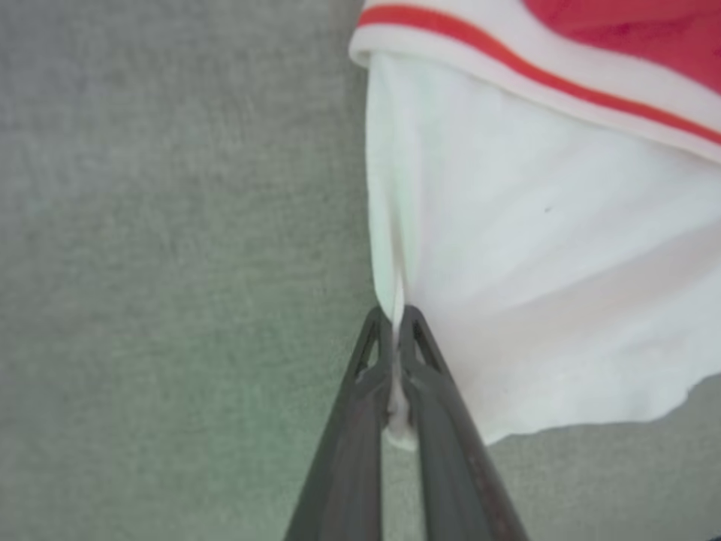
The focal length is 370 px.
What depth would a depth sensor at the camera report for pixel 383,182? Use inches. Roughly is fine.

3 inches

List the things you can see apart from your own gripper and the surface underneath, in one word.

Garment

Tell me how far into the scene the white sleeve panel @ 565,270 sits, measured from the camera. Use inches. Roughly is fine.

4 inches

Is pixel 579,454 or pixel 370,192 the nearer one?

pixel 370,192

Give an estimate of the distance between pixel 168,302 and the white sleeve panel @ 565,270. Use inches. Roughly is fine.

4 inches

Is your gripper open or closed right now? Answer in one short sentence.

It is nearly closed, with the fingertips pinching the edge of the white fabric.

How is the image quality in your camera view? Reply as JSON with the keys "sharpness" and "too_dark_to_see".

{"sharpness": "soft", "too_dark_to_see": false}

